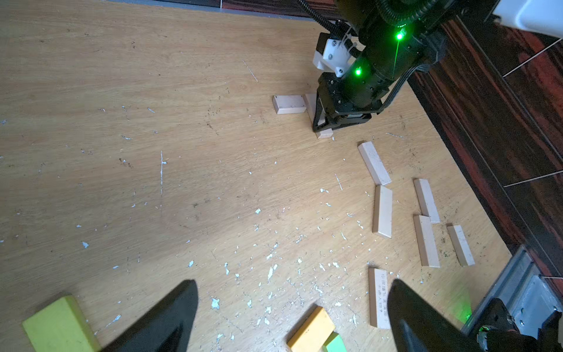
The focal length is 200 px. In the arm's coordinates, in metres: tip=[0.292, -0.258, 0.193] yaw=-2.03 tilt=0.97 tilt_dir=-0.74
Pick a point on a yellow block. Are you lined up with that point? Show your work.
Yellow block: at (57, 329)
Where the gripper would land, going straight down: (234, 282)
Error right in the image ≈ -0.152 m
Error up in the image ≈ -0.033 m
Image right, in the arm's axes = (cos(yaw), sin(yaw)) = (cos(-2.03), sin(-2.03)) = (-0.443, -0.896)
Image up, in the arm's axes = (-sin(yaw), cos(yaw)) = (0.896, -0.443)
Move = error right × image right + error up × image up = -0.152 × (-0.443, -0.896) + (-0.033) × (0.896, -0.443) = (0.038, 0.151) m
Goal = tip + move = (0.292, -0.258) + (0.038, 0.151) = (0.330, -0.107) m
Length of the move = √(0.038² + 0.151²) = 0.156 m
Lined up (within 0.02 m)? 0.156 ≥ 0.02, so no
